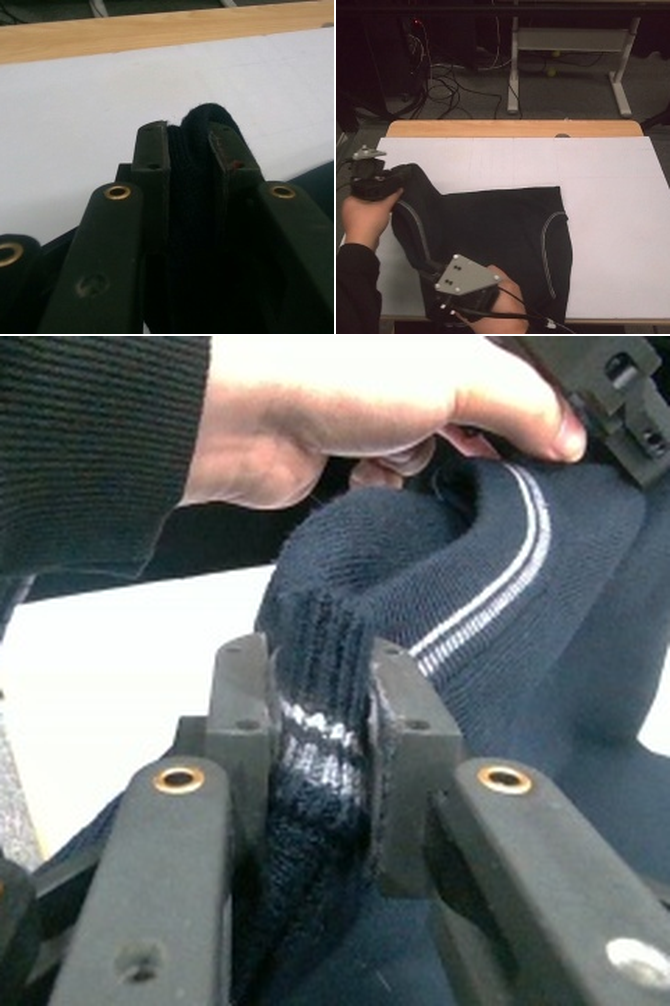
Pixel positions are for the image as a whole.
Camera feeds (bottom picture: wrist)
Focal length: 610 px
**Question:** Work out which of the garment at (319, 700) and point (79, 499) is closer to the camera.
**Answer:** The garment at (319, 700)

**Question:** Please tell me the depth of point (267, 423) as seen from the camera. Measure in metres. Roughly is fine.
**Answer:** Around 0.16 m

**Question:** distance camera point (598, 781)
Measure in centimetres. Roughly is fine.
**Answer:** Around 30 cm

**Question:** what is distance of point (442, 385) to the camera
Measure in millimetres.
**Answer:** Around 172 mm

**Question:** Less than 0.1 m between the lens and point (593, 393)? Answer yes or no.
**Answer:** No

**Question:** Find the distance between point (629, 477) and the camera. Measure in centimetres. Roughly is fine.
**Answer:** Around 22 cm

